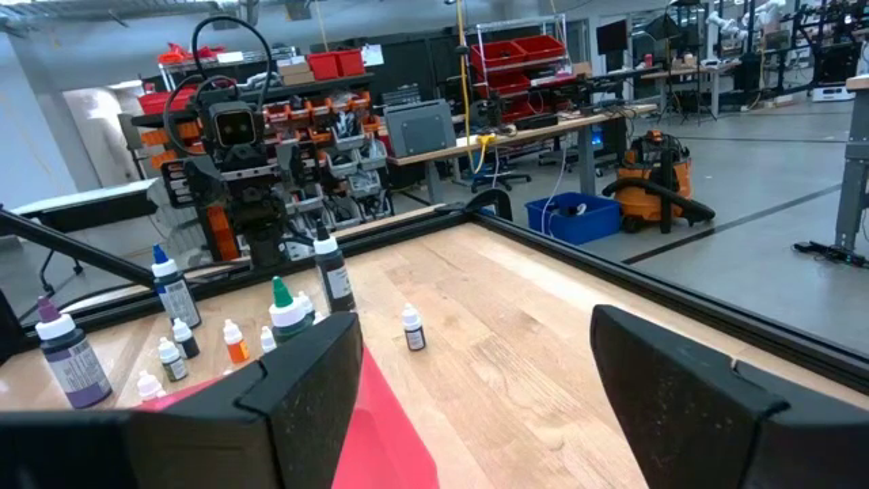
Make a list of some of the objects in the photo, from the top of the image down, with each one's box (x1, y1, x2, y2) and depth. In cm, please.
1. black monitor: [596, 20, 627, 56], 368.0 cm
2. red plastic bin: [335, 49, 365, 76], 209.5 cm
3. red plastic bin: [307, 52, 341, 80], 207.6 cm
4. gray metal box: [384, 99, 456, 158], 225.0 cm
5. orange vacuum cleaner: [602, 130, 716, 234], 254.6 cm
6. blue plastic bin: [525, 193, 621, 244], 263.9 cm
7. bottle with blue cap: [151, 244, 201, 329], 53.8 cm
8. bottle with green cap: [269, 276, 311, 344], 36.0 cm
9. bottle with purple cap: [35, 296, 111, 409], 42.8 cm
10. small orange bottle: [224, 319, 250, 364], 47.4 cm

